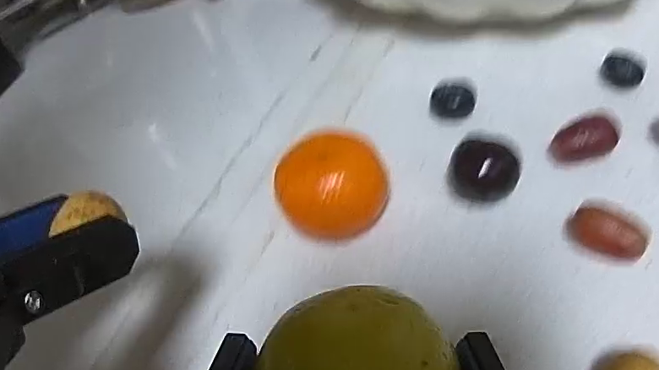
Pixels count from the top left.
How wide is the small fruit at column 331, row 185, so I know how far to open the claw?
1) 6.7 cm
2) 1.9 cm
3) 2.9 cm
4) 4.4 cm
4
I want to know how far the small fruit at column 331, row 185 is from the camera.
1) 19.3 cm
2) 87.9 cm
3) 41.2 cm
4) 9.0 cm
1
